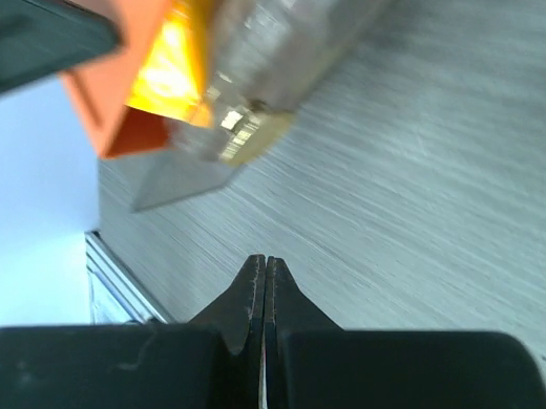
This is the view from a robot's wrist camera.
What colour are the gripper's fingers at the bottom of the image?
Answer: Black
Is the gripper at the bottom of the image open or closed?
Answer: Closed, or very nearly so
depth from camera for the table seen at (357, 235)
Answer in inches. Just the number.
Answer: 11.9
How far away does the spot seen at (173, 67) sit from the point where this was shot (inches)? Just the number.
Answer: 7.1
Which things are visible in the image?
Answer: Gripper fingers, a wood-grained surface, an orange object, a shiny yellow item, a clear plastic-like item, a dark object at the upper left
Please compute the straight-line distance between the spot seen at (173, 67) and the table seen at (357, 235). Answer in inches. Just the number.
Answer: 7.1
